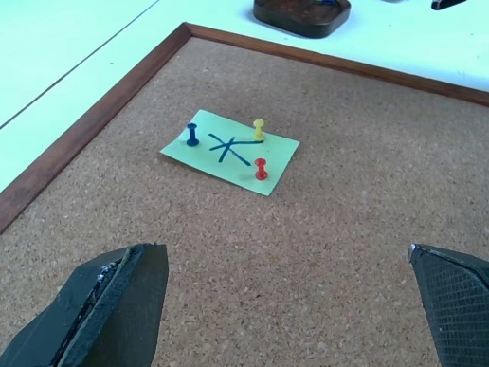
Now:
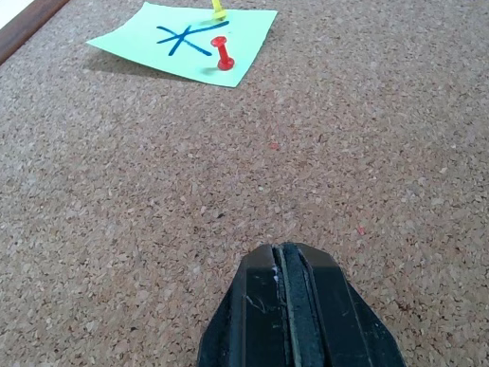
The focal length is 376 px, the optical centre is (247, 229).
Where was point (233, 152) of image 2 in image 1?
[266, 248]
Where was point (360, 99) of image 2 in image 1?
[354, 219]
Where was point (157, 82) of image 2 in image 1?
[210, 182]
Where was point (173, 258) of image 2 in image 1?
[227, 322]
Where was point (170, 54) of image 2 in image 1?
[219, 161]
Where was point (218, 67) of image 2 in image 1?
[255, 177]
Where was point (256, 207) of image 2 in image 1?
[282, 292]
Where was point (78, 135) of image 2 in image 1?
[153, 217]
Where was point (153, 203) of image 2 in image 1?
[211, 280]
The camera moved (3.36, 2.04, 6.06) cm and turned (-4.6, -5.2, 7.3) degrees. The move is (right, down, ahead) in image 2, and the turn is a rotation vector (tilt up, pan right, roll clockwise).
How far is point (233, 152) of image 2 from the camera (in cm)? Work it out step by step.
Match in image 1: (266, 248)
Lens distortion: small
Without the rotation = (266, 248) rotated by (4.6, 5.2, -7.3) degrees = (301, 213)
Parallax in x = 301 - 233 = 68 px
Pixels from centre = 301 - 247 = 54 px
Depth = (focal length * move right - pixels from centre * move ahead) / parallax = (376 * 3.36 - 54 * 6.06) / 68 = (1263.36 - 327.24) / 68 = 936.12 / 68 = 13.8 cm
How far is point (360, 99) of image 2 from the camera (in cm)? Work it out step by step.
Match in image 1: (354, 219)
Lens distortion: small
Without the rotation = (354, 219) rotated by (4.6, 5.2, -7.3) degrees = (389, 172)
Parallax in y = 172 - 99 = 73 px
Pixels from centre = 172 - 229 = -57 px
Depth = (focal length * move down - pixels from centre * move ahead) / parallax = (376 * 2.04 - (-57) * 6.06) / 73 = (767.04 - (-345.42)) / 73 = 1112.46 / 73 = 15.2 cm
